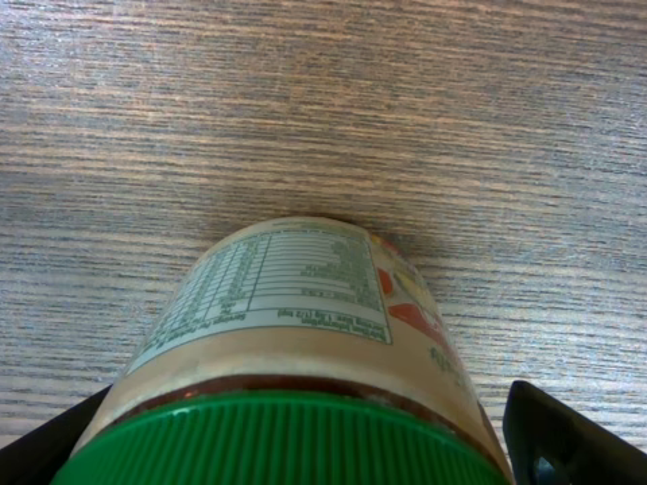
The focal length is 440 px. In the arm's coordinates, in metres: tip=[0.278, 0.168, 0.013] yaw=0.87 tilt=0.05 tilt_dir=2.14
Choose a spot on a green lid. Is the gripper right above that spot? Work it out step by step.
Green lid: at (255, 437)
Spot straight below the gripper: (323, 334)
Gap right in the image ~ -0.009 m
Gap up in the image ~ 0.026 m, after correcting for the viewing angle (in raw pixels, the point is below the landing spot)
Image right, in the arm's axes = (cos(yaw), sin(yaw)) = (cos(0.87), sin(0.87)) = (0.645, 0.764)
Image up, in the arm's axes = (-sin(yaw), cos(yaw)) = (-0.764, 0.645)
Move = gap right * image right + gap up * image up = -0.009 * (0.645, 0.764) + 0.026 * (-0.764, 0.645) = (-0.026, 0.010) m
Target = tip + move = (0.278, 0.168) + (-0.026, 0.010) = (0.252, 0.178) m
Length of the move = sqrt((-0.026)**2 + 0.010**2) = 0.028 m
Lined up (within 0.02 m)? 0.028 >= 0.02, so no
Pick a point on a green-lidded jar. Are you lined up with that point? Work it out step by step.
Green-lidded jar: at (294, 383)
Spot straight below the gripper: (323, 334)
Gap right in the image ~ -0.005 m
Gap up in the image ~ 0.029 m, after correcting for the viewing angle (in raw pixels, the point is below the landing spot)
Image right, in the arm's axes = (cos(yaw), sin(yaw)) = (cos(0.87), sin(0.87)) = (0.645, 0.764)
Image up, in the arm's axes = (-sin(yaw), cos(yaw)) = (-0.764, 0.645)
Move = gap right * image right + gap up * image up = -0.005 * (0.645, 0.764) + 0.029 * (-0.764, 0.645) = (-0.025, 0.015) m
Target = tip + move = (0.278, 0.168) + (-0.025, 0.015) = (0.253, 0.183) m
Length of the move = sqrt((-0.025)**2 + 0.015**2) = 0.029 m
Lined up (within 0.02 m)? 0.029 >= 0.02, so no
